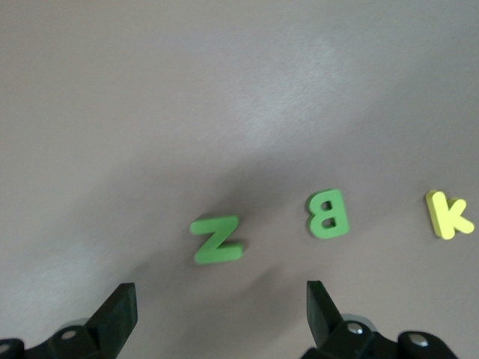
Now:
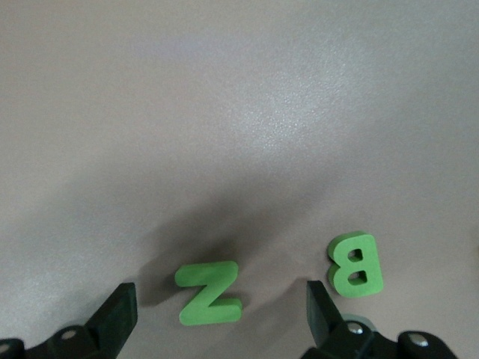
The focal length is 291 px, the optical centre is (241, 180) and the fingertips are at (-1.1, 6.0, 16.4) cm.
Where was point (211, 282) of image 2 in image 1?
[218, 230]
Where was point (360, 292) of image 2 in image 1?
[331, 234]
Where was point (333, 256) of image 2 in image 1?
[309, 207]
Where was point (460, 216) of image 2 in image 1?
[408, 174]
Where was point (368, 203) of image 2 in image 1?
[337, 166]
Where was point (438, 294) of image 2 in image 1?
[393, 234]
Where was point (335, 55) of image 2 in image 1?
[306, 53]
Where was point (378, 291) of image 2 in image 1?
[344, 232]
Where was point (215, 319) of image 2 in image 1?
[222, 258]
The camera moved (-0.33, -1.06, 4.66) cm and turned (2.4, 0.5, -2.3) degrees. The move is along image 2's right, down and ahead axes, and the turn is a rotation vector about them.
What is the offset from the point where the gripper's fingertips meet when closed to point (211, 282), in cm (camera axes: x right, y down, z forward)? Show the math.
Same point in image 1: (218, 230)
Lens distortion: small
Corrected for the turn = (218, 230) rotated by (-2.4, -0.5, 2.3) degrees = (213, 242)
Shift in y = 242 - 282 = -40 px
Pixels from centre = 242 - 180 = 62 px
Depth = (focal length * move down - pixels from centre * move ahead) / shift = (291 * (-1.06) - 62 * 4.66) / (-40) = (-308.46 - 288.92) / (-40) = -597.38 / (-40) = 14.9 cm
Right of the camera = (x - centre x) * depth / focal length = (211 - 241) * 14.9 / 291 = -1.5 cm
Down from the camera = (y - centre y) * depth / focal length = (282 - 180) * 14.9 / 291 = 5.2 cm
Offset = (right, down, depth) - fingertips = (-1.5, 5.2, 14.9) - (-1.1, 6.0, 16.4) = (-0.4, -0.8, -1.5) cm
Between the fingers? yes
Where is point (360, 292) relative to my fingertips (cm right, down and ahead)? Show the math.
Same point in image 1: (331, 234)
Lens distortion: small
Corrected for the turn = (331, 234) rotated by (-2.4, -0.5, 2.3) degrees = (327, 250)
Shift in y = 250 - 292 = -42 px
Pixels from centre = 250 - 180 = 70 px
Depth = (focal length * move down - pixels from centre * move ahead) / shift = (291 * (-1.06) - 70 * 4.66) / (-42) = (-308.46 - 326.2) / (-42) = -634.66 / (-42) = 15.1 cm
Right of the camera: about 6.3 cm
Down from the camera: about 5.9 cm
Offset = (right, down, depth) - fingertips = (6.3, 5.9, 15.1) - (-1.1, 6.0, 16.4) = (7.4, -0.1, -1.3) cm
Between the fingers? no
